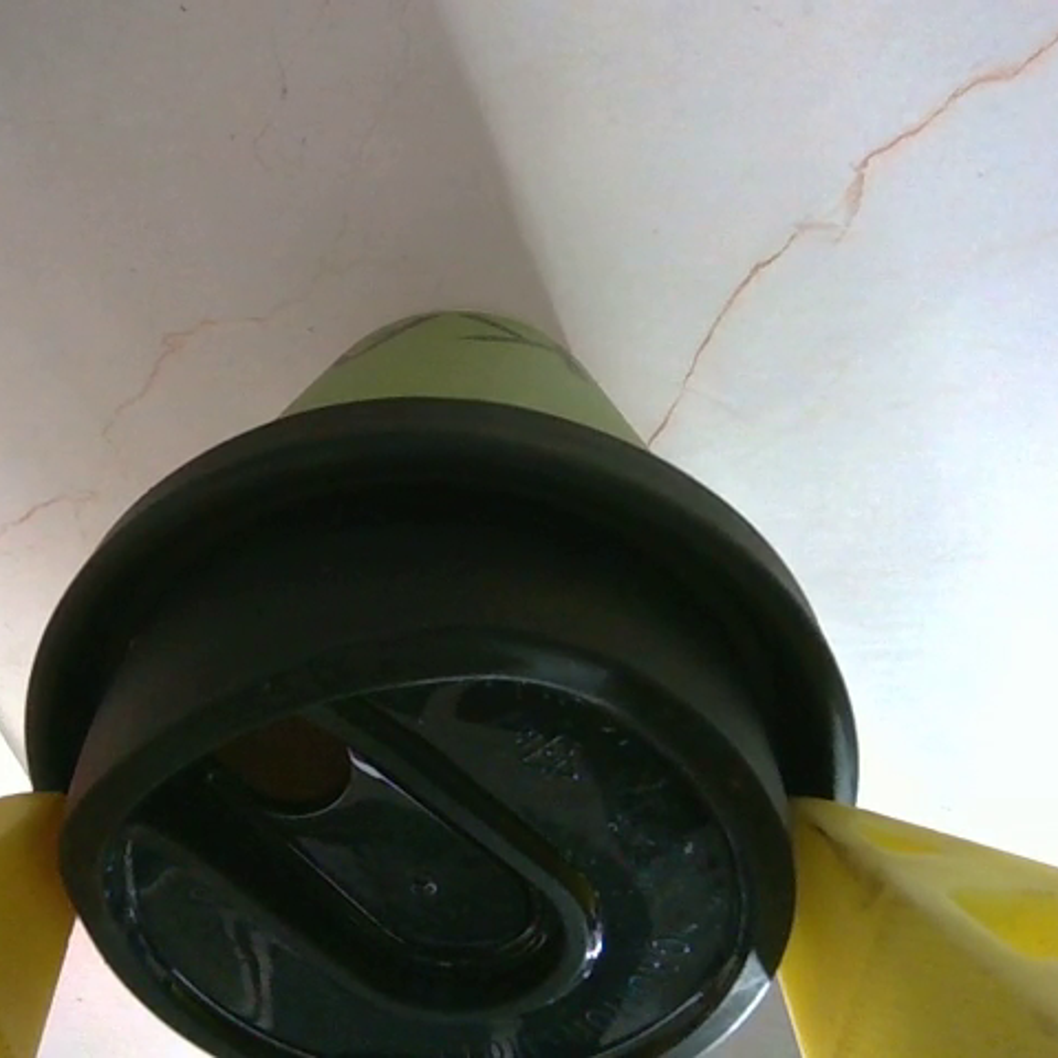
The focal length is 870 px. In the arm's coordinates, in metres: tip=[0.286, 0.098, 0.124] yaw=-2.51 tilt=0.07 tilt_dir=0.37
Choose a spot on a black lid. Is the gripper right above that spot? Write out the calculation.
Black lid: at (435, 816)
Going straight down, the gripper lands at: (420, 838)
Error right in the image ≈ 0.002 m
Error up in the image ≈ 0.013 m
Image right, in the arm's axes = (cos(yaw), sin(yaw)) = (cos(-2.51), sin(-2.51)) = (-0.807, -0.590)
Image up, in the arm's axes = (-sin(yaw), cos(yaw)) = (0.590, -0.807)
Move = error right × image right + error up × image up = 0.002 × (-0.807, -0.590) + 0.013 × (0.590, -0.807) = (0.006, -0.012) m
Goal = tip + move = (0.286, 0.098) + (0.006, -0.012) = (0.292, 0.086) m
Length of the move = √(0.006² + (-0.012)²) = 0.013 m
Lined up (within 0.02 m)? 0.013 < 0.02, so yes
